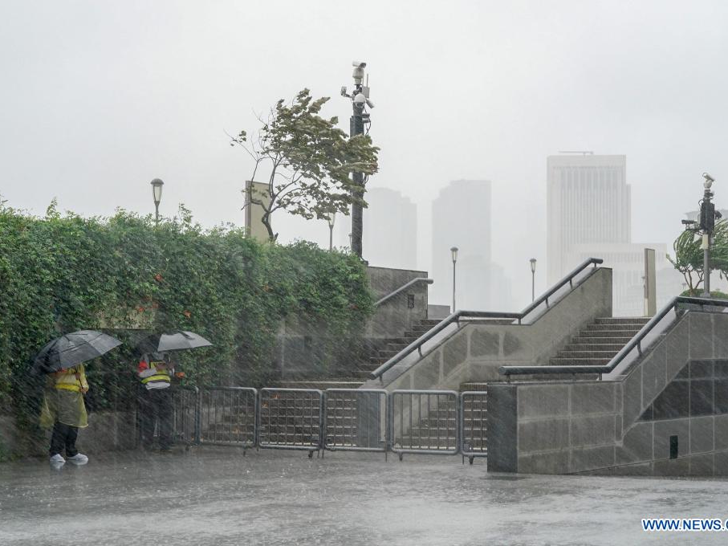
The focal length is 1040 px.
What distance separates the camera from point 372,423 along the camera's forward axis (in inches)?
655

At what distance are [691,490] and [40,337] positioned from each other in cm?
969

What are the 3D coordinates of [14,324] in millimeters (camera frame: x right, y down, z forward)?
(-5252, 779, 15608)

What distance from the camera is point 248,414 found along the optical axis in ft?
56.1

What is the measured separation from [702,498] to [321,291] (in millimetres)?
12580

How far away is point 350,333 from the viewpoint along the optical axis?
2330 centimetres

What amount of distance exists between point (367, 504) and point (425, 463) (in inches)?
180

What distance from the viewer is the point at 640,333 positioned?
17.9 metres

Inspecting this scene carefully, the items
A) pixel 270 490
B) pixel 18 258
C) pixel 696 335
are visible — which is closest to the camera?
pixel 270 490

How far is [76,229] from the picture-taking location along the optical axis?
16.8 metres

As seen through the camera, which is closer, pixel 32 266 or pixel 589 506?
pixel 589 506

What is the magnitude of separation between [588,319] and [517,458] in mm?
10146

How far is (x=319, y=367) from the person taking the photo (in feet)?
73.2

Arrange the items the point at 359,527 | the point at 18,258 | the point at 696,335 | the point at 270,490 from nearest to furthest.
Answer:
the point at 359,527 < the point at 270,490 < the point at 18,258 < the point at 696,335

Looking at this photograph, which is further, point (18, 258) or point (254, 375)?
point (254, 375)

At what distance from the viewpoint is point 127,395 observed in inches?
693

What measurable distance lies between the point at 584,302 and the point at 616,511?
1350 centimetres

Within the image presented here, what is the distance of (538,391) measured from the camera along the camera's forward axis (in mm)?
14390

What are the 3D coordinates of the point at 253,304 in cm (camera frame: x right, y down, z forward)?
(-215, 62, 2021)

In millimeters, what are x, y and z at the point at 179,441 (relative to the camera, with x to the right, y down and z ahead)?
(-3085, 2810, 17356)

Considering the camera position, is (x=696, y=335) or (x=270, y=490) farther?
(x=696, y=335)

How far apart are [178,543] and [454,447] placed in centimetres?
764

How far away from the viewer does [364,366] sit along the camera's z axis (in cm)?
2320
